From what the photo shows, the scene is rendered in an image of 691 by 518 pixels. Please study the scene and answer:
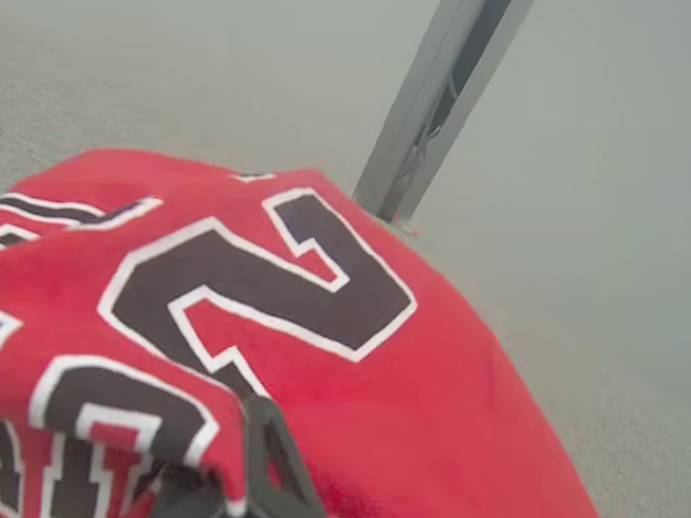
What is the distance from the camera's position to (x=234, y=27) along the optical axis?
68.3 centimetres

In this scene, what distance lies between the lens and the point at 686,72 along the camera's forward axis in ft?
1.776

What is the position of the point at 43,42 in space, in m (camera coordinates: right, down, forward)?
(-0.208, -0.152, 0.396)

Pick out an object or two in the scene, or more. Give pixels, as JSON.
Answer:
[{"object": "garment", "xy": [297, 366]}]

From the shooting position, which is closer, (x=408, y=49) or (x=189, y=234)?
(x=189, y=234)

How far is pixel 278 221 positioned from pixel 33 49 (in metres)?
0.330

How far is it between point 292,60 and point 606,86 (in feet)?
0.992

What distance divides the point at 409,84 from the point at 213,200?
0.526 m

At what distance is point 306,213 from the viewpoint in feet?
0.499

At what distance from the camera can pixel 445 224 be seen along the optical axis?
67.3 centimetres

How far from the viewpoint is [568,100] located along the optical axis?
23.03 inches

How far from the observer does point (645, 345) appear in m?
0.618

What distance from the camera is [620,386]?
336mm

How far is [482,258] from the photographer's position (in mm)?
662

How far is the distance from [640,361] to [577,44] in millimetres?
303

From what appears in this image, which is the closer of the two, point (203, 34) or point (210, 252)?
point (210, 252)

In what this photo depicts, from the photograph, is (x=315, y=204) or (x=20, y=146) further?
(x=20, y=146)

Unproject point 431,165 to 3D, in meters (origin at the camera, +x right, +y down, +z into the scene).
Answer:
(0.085, -0.094, 0.660)
